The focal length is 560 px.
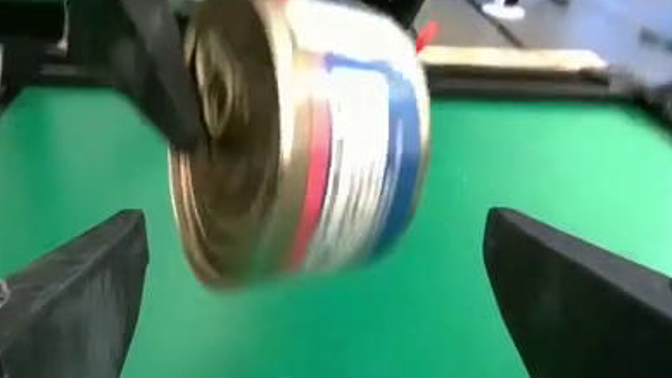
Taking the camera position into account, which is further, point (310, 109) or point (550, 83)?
point (550, 83)

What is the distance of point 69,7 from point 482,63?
0.591 metres

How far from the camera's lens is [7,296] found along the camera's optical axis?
0.221ft

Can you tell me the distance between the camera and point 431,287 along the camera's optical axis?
0.402m

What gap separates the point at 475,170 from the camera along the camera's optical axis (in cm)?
53.5

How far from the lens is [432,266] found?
0.420m

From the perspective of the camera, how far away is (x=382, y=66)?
139 millimetres

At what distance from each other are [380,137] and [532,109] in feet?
1.854

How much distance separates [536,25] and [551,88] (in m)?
2.632

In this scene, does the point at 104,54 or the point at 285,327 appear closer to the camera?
the point at 104,54

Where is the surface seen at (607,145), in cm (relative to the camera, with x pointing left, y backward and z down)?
(-27.3, -60.1, -4.5)

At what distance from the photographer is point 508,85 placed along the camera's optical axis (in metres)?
0.666

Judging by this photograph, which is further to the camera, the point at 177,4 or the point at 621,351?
the point at 177,4

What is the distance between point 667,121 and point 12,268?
661 mm

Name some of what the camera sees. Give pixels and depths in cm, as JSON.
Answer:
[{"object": "can", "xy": [296, 132], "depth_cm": 12.4}]

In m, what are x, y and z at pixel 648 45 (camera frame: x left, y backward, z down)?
(-1.566, -2.953, -0.728)

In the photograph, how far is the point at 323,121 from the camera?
0.126m

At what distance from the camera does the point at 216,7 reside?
15.0 centimetres
